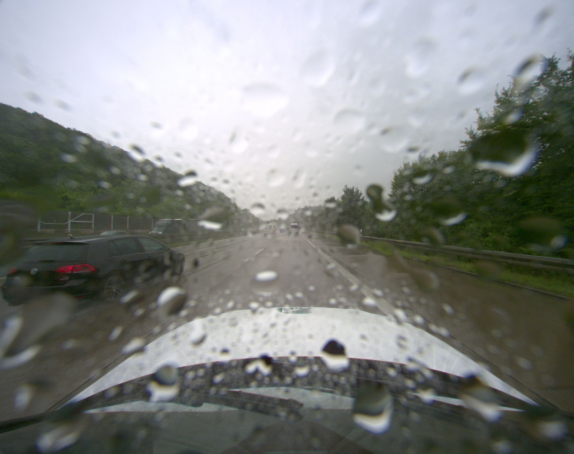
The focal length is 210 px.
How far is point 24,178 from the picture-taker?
6338cm

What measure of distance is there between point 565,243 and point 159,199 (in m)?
82.3

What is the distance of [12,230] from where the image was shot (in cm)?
2767

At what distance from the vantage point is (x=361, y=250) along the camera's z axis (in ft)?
62.8

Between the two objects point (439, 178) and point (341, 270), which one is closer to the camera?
point (341, 270)

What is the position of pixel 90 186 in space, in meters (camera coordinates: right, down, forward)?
(-44.36, -8.48, 47.43)

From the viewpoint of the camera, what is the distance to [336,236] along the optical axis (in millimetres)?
28667

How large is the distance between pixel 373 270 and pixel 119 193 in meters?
68.7

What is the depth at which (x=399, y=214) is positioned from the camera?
1880cm

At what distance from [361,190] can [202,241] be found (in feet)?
99.5

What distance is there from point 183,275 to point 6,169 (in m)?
89.7

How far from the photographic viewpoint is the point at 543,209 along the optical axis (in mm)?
8452

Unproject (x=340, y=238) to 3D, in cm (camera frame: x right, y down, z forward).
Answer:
(580, 148, 2524)

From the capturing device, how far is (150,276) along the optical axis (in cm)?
571

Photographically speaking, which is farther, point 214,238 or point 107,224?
point 107,224

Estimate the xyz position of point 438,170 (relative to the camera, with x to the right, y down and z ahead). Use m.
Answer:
(10.33, -3.81, 15.02)

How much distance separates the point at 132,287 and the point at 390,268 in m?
7.73

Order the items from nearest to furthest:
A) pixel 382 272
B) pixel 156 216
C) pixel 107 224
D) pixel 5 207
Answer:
pixel 382 272
pixel 5 207
pixel 107 224
pixel 156 216

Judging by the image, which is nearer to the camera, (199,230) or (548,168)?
(548,168)

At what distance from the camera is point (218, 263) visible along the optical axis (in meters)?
9.27

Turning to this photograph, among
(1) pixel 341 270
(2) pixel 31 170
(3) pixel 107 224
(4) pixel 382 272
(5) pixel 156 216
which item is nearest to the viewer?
(4) pixel 382 272

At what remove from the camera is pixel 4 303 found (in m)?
2.88

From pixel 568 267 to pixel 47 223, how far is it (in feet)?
163
